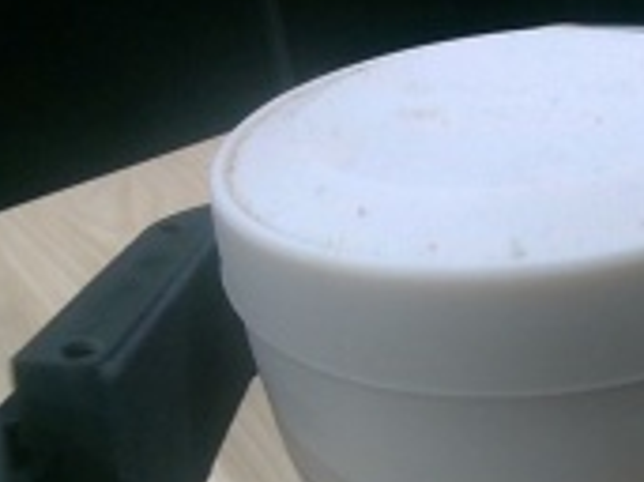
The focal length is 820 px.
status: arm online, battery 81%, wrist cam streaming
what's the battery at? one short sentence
The battery is at 81%.
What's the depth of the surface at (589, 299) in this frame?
Close to 6 centimeters.
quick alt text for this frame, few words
White round container on pale wood-grain surface
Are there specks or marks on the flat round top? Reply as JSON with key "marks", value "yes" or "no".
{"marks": "yes"}
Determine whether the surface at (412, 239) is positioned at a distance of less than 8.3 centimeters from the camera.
Yes
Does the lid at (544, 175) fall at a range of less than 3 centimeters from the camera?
No
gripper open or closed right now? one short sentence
Can't tell from this view, since only one dark finger-like part is visible.
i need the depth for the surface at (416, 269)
The surface at (416, 269) sits about 6 centimeters away.
